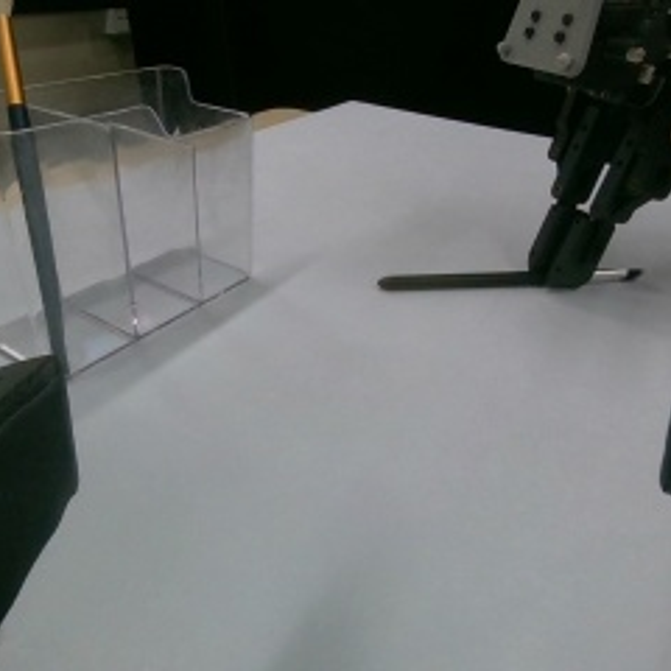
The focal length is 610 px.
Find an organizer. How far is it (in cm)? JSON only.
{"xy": [143, 152], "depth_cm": 23.7}
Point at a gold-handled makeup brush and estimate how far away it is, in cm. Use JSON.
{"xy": [26, 157], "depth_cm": 19.8}
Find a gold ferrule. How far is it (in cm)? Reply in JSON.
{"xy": [4, 34], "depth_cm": 23.8}
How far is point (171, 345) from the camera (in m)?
0.273
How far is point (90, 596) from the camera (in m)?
0.167
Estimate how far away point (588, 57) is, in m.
0.263
